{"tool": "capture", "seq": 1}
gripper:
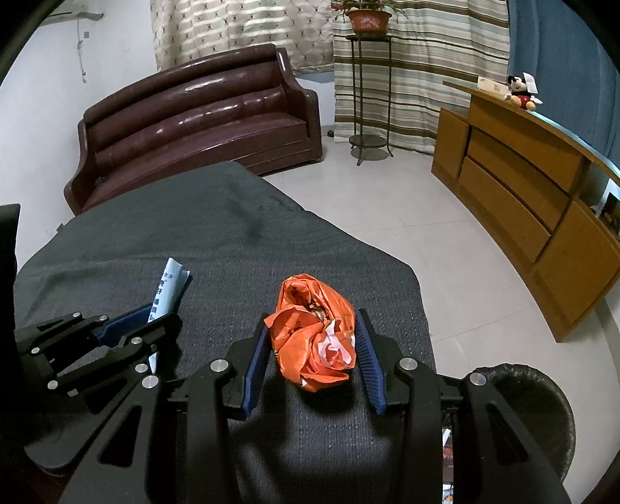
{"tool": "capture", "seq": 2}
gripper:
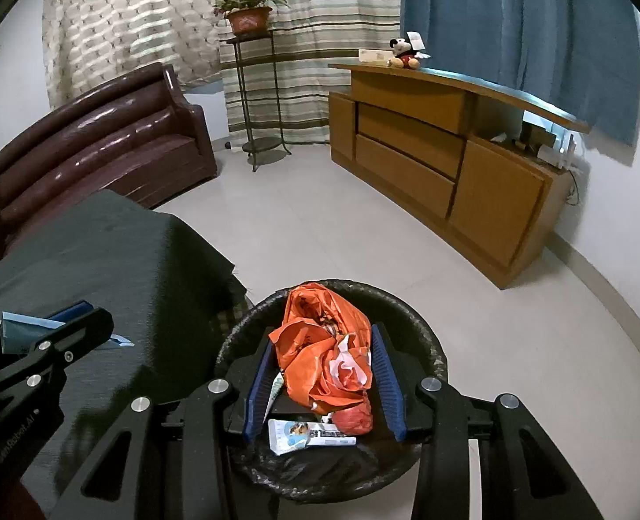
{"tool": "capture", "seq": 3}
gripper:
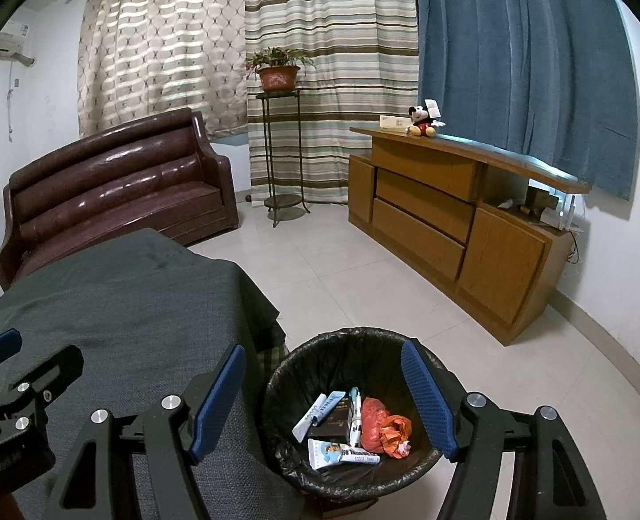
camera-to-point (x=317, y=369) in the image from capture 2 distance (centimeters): 8.7
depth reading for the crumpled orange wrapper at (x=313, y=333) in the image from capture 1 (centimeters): 9.4
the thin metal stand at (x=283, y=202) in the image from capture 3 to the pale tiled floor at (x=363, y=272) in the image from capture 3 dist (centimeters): 90.4
